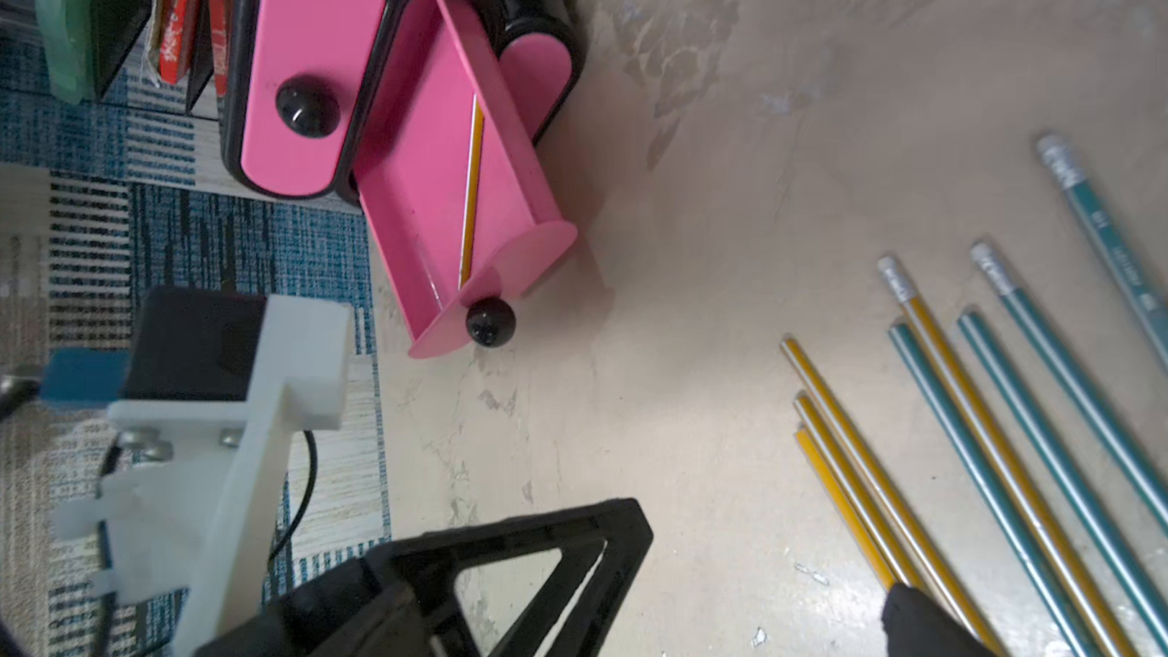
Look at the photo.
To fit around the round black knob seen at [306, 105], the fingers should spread 30 mm.
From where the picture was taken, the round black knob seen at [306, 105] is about 276 mm away.
